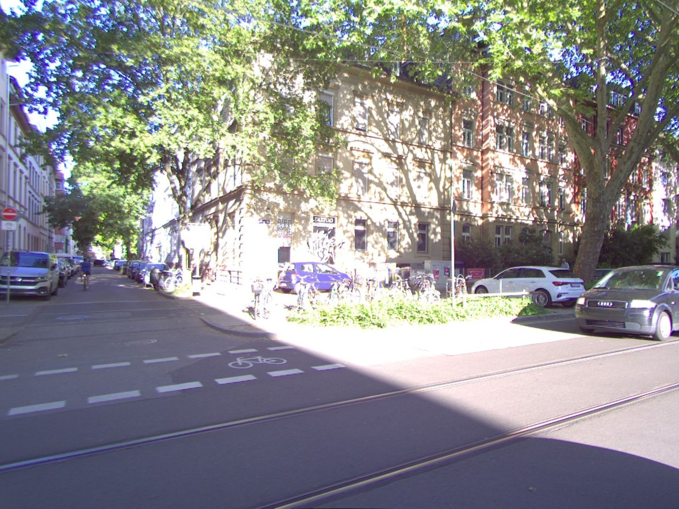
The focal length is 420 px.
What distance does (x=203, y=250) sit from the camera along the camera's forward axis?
2848 cm

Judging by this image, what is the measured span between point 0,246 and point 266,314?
2666 centimetres

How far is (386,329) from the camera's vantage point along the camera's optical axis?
9667 mm

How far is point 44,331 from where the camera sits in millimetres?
9702

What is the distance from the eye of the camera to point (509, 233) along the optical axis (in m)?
30.9

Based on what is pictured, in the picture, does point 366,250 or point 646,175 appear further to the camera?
point 646,175

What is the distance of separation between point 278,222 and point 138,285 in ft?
34.9

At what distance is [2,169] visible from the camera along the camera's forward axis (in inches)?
1140

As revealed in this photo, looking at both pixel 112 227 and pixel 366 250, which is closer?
pixel 366 250

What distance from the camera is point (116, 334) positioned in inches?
379

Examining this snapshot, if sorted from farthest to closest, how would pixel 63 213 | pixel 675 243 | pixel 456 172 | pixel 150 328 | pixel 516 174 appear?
pixel 675 243, pixel 63 213, pixel 516 174, pixel 456 172, pixel 150 328

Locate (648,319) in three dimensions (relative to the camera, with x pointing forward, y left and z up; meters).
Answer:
(8.44, -6.29, -1.27)

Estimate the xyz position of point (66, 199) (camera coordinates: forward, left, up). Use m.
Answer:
(40.96, 26.54, 5.15)

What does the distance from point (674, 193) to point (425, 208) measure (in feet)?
124

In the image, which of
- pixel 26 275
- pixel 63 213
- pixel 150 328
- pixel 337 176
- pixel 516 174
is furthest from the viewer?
pixel 63 213

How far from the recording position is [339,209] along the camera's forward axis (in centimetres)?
2403

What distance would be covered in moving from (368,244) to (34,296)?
1667 cm

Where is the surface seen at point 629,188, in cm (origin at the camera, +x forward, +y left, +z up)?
(4015, -2799, 618)

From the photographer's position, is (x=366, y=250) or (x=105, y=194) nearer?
(x=366, y=250)

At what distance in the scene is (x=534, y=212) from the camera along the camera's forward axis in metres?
32.3

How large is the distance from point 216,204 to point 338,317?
17.3 meters

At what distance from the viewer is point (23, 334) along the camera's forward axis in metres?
9.44

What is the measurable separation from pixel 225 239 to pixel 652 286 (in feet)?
66.8
